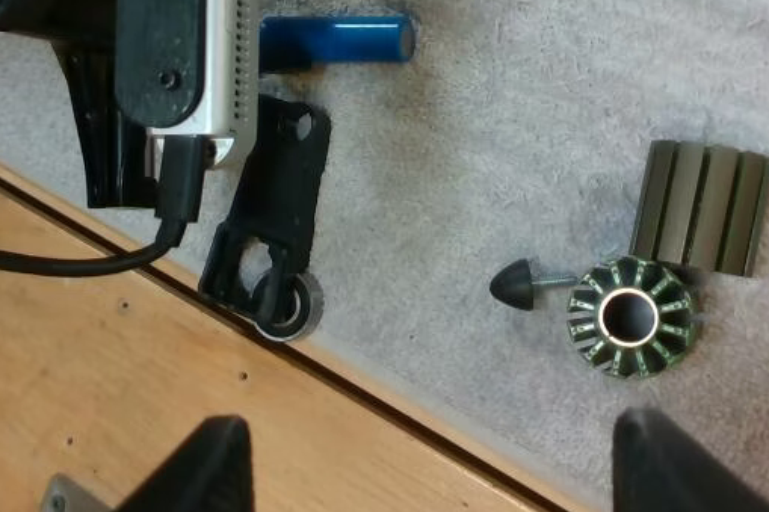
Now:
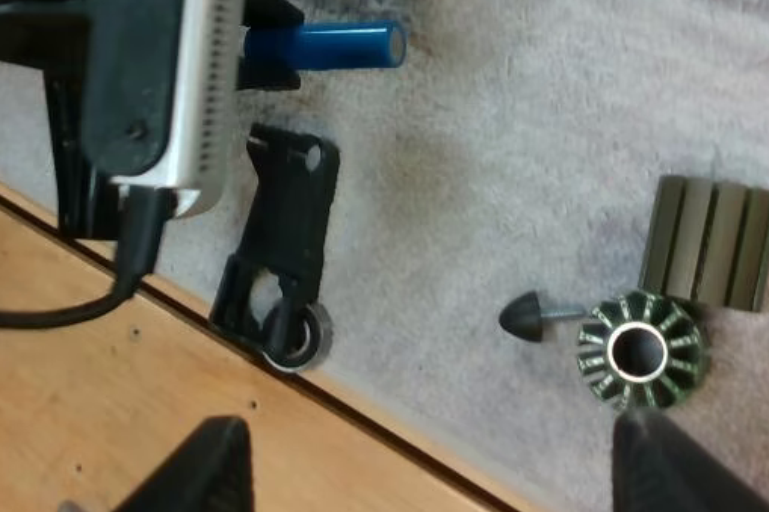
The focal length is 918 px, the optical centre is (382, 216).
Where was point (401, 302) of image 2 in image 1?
[391, 272]
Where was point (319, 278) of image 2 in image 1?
[309, 248]
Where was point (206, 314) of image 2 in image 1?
[195, 286]
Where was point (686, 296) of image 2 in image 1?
[677, 261]
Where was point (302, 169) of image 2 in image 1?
[293, 138]
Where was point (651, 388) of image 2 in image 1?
[642, 353]
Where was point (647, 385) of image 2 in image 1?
[638, 350]
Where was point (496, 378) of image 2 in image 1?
[487, 346]
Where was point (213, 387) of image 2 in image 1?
[204, 359]
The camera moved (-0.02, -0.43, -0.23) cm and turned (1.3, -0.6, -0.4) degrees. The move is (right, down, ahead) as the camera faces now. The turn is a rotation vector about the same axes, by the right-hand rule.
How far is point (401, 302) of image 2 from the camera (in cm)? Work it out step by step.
In image 1: (391, 272)
Lens distortion: small
With the camera's turn undone = (391, 272) rotated by (-1.3, 0.6, 0.4) degrees = (400, 293)
Disparity in y = 293 - 302 = -9 px, too small to triangulate
Estimated depth ≈ 37.5 cm
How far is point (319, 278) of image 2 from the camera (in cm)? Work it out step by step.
In image 1: (309, 248)
Lens distortion: small
With the camera's turn undone = (309, 248) rotated by (-1.3, 0.6, 0.4) degrees = (318, 268)
Disparity in y = 268 - 278 = -10 px
Pixels from centre = 268 - 216 = 52 px
Depth = (focal length * move down - pixels from centre * move ahead) / disparity = (918 * (-0.43) - 52 * (-0.23)) / (-10) = (-394.74 - (-11.96)) / (-10) = -382.78 / (-10) = 38.3 cm
